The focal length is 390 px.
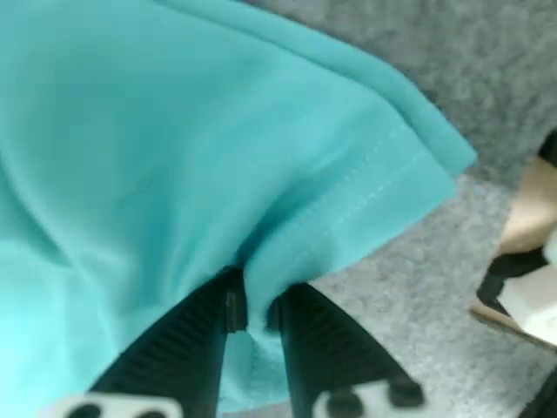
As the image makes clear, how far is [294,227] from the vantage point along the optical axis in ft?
0.382

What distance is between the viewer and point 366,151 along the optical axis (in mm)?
108

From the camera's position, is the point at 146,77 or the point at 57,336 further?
the point at 57,336

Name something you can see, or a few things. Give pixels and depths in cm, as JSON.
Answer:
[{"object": "teal shirt", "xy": [175, 148], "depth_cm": 10.7}]

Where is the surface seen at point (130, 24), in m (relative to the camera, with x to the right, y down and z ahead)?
(-0.033, -0.043, 0.094)

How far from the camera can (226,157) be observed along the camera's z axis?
0.107 metres

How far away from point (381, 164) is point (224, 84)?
0.154 feet

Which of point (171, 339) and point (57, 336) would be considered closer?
point (171, 339)

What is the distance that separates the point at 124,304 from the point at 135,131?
0.058 m

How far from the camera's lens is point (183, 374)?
0.090 m

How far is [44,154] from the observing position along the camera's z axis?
106mm

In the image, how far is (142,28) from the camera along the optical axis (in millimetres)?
94

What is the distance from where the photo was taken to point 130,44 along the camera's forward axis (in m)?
0.096

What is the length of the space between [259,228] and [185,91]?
45 millimetres

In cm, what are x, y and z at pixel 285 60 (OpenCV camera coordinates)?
(0.3, -3.6, 9.8)

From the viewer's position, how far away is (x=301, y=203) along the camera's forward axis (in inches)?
4.55

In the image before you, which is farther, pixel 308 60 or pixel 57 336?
pixel 57 336

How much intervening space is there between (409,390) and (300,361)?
0.025 m
